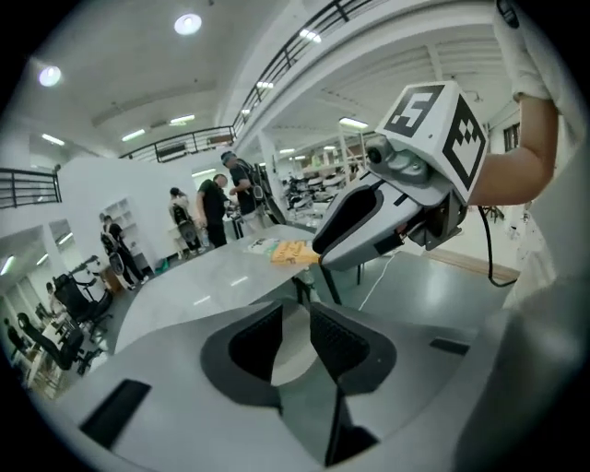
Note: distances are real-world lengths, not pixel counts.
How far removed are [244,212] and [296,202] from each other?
171.0 cm

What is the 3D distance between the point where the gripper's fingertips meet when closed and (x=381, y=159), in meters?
0.145

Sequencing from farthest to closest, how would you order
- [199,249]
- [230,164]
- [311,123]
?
[311,123], [199,249], [230,164]

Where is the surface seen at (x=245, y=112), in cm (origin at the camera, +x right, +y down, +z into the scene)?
(-166.0, -389.1, 345.3)

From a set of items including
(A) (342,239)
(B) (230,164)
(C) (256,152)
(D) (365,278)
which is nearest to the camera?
(A) (342,239)

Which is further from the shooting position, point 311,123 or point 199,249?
point 311,123

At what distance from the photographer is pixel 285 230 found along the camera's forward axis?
1004mm

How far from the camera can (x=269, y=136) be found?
10.323ft

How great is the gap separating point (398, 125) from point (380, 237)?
11.2 cm

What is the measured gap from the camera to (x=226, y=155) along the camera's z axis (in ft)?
5.133

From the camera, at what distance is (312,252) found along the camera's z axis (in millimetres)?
613

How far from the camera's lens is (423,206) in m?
0.082

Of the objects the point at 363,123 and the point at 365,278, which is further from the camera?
the point at 363,123

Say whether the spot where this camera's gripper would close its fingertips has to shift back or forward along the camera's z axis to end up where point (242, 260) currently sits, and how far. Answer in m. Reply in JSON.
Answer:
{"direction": "forward", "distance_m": 0.619}

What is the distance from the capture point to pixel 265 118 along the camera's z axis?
2596 millimetres

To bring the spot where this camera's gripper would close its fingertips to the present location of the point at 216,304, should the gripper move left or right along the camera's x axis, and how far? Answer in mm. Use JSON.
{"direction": "left", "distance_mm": 322}

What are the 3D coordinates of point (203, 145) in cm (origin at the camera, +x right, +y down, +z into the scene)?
(-343.5, -324.7, 397.4)

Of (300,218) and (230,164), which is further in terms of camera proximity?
(300,218)

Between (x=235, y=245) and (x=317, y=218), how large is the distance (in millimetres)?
2473

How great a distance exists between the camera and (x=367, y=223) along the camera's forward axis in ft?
0.374

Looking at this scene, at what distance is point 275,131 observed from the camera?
11.814 ft

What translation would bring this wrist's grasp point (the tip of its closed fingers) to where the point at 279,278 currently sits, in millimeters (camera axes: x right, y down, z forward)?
(-79, 128, 432)

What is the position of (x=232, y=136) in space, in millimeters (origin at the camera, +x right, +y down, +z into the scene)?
(-2498, -3759, 4430)

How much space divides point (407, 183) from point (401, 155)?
29 mm

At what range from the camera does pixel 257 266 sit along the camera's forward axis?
642 mm

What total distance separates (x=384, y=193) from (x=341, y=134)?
6.984 feet

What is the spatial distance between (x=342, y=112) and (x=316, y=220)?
2.833m
